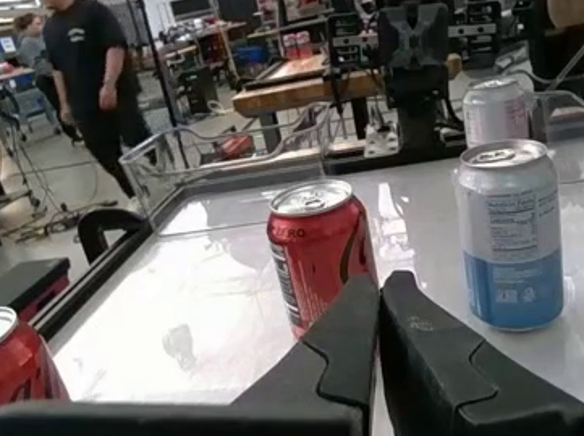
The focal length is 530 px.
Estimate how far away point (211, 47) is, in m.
4.601
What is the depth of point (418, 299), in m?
0.091
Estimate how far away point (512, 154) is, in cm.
33.3
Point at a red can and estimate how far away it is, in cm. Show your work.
Pixel: (317, 228)
Edges: (275, 267), (371, 243)
Apparent size = sqrt((371 - 275)^2 + (267 - 243)^2) = 99 px
True size ≈ 6.2 cm
Depth = focal length * true size / apparent size = 530 * 6.2 / 99 = 33.2 cm
